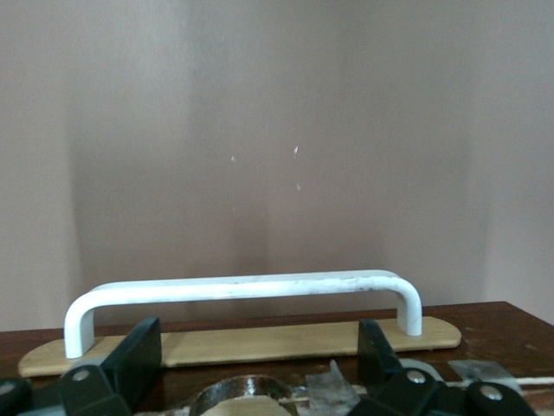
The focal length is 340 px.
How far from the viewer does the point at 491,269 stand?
331 mm

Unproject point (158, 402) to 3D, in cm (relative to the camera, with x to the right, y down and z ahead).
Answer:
(-5.1, 8.0, 14.0)

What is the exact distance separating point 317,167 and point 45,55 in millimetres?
241

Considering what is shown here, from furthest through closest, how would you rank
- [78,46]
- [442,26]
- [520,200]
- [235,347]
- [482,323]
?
[520,200], [442,26], [78,46], [482,323], [235,347]

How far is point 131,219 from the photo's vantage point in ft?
0.965

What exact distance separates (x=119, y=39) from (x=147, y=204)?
136mm

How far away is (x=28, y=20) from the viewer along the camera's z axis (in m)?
0.263

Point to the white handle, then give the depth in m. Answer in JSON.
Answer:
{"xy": [243, 290], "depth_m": 0.176}

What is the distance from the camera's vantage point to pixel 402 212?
0.313 m

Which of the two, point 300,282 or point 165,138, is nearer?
point 300,282

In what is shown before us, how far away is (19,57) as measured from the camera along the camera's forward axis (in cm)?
26.7

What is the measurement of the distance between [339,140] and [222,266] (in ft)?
0.507

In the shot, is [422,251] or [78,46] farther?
[422,251]

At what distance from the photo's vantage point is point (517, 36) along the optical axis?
29.6cm

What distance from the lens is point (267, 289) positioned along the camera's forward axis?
0.177 metres

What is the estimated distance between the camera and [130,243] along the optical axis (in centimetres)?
29.8

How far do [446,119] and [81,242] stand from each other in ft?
1.129

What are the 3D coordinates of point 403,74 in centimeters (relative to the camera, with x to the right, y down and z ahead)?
(10.9, -12.0, 29.3)
